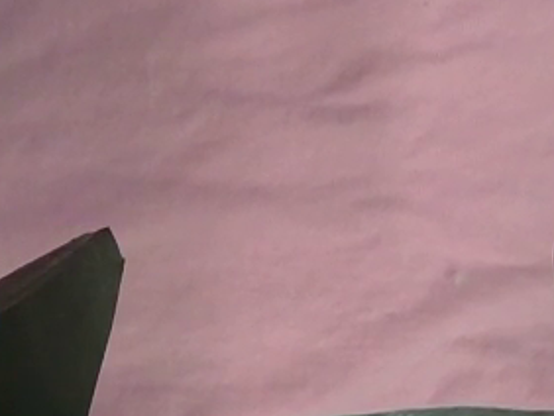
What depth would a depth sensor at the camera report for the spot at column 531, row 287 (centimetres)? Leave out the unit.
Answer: 31
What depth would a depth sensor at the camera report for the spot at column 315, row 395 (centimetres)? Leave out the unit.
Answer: 27
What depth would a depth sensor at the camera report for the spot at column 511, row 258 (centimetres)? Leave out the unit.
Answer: 30
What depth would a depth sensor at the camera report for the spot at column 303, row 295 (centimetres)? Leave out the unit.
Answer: 26
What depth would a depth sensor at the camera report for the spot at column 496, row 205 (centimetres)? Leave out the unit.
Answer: 29
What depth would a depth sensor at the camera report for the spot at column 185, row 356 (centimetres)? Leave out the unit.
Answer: 25
